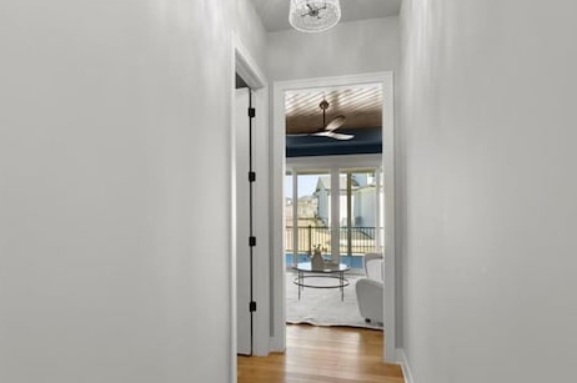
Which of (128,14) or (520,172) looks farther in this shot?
(128,14)

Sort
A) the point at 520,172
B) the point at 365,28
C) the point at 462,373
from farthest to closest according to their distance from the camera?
1. the point at 365,28
2. the point at 462,373
3. the point at 520,172

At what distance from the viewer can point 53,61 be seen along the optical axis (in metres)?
1.02

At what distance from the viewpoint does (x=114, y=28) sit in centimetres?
130

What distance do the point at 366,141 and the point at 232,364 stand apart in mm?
6103

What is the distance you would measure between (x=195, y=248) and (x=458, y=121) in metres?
1.30

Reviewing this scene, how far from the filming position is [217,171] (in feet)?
7.29

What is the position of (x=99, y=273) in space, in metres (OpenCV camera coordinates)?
(-0.61, 0.27, 1.18)

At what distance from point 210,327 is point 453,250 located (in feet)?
4.39

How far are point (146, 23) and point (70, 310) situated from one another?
1.09 metres

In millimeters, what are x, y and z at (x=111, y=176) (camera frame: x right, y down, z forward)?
(-594, -48, 1259)

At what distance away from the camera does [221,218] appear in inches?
89.3

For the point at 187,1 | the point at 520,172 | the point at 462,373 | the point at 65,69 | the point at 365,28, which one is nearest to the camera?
the point at 520,172

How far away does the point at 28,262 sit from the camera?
0.92m

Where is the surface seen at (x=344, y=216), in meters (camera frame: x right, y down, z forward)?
(1.25, 0.59, 8.67)

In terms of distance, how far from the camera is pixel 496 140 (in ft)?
3.27

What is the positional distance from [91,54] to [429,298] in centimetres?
181

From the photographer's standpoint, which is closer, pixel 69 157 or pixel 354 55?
pixel 69 157

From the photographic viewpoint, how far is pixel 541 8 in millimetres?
768

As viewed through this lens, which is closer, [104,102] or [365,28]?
[104,102]

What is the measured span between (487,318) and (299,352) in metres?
2.57

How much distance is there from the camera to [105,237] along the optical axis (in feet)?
4.01

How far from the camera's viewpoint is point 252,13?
10.0ft
